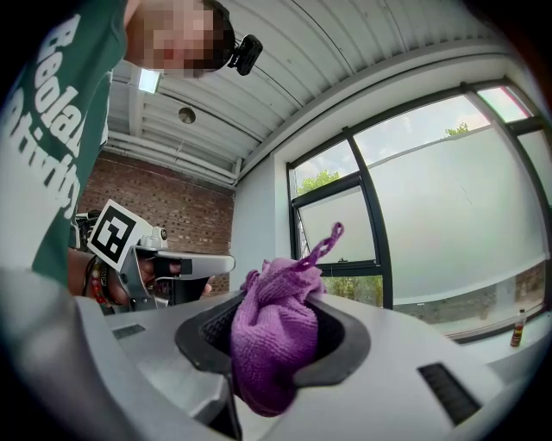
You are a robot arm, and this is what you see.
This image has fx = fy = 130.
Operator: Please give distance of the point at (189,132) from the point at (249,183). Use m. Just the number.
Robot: 1.20
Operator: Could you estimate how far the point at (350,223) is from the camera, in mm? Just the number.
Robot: 1187
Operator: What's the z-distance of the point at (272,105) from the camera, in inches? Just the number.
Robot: 48
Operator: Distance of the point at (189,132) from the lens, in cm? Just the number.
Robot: 141
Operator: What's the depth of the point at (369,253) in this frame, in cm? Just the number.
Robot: 102
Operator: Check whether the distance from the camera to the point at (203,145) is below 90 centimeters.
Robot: no
